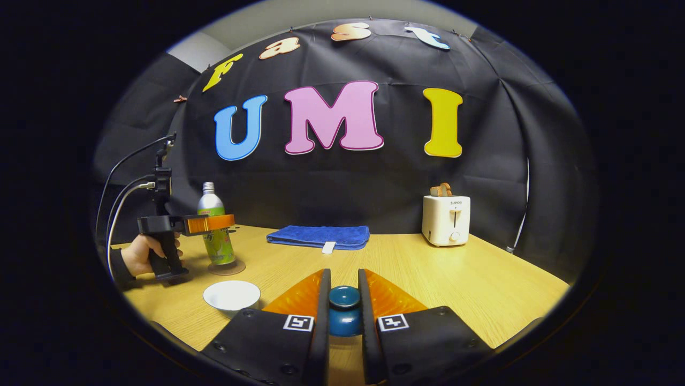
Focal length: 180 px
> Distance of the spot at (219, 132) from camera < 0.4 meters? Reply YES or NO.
NO.
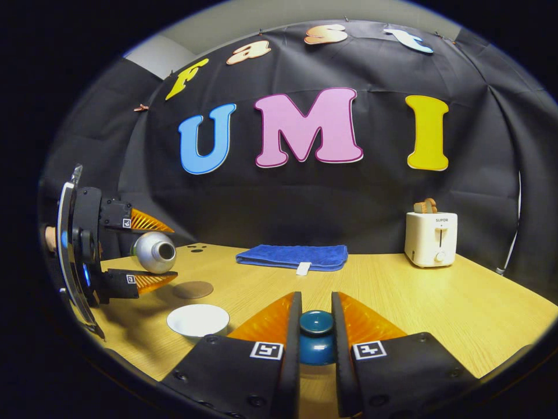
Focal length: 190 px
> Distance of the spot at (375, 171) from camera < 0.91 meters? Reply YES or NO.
YES.
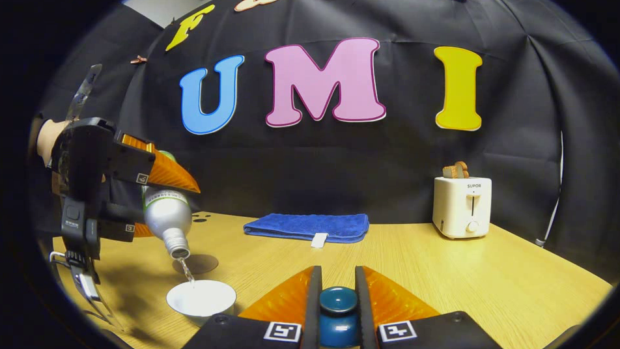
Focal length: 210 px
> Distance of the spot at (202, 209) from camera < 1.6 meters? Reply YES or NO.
YES.
